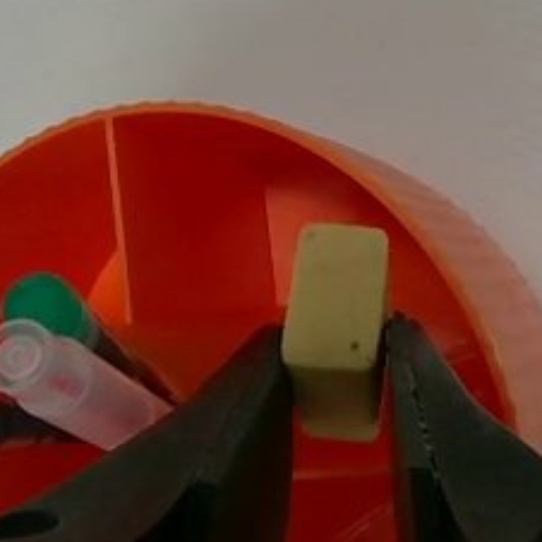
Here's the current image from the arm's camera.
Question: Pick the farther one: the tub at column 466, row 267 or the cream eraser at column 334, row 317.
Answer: tub

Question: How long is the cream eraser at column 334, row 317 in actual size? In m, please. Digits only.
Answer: 0.032

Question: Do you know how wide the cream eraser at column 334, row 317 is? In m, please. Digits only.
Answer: 0.014

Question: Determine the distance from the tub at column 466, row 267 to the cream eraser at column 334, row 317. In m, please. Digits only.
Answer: 0.053

